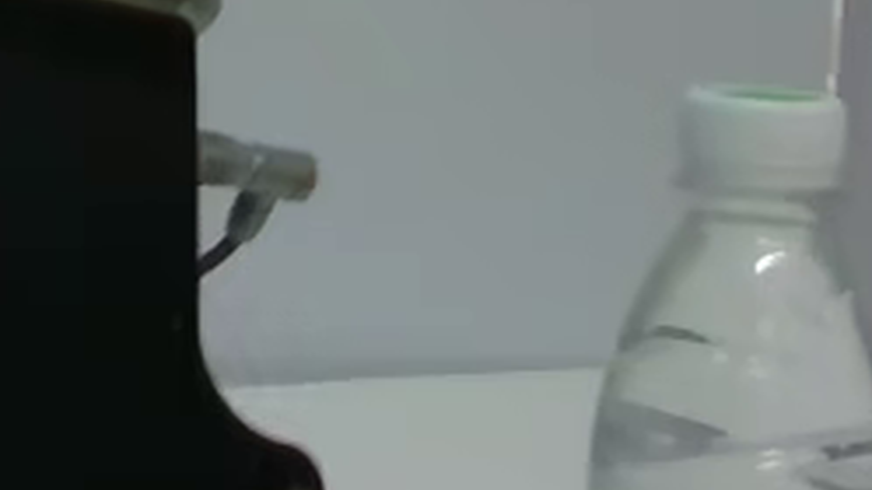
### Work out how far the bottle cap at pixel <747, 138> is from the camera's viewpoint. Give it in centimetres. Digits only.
40.6

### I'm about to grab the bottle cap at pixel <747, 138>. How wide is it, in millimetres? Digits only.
19

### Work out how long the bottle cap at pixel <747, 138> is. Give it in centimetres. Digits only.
3.1

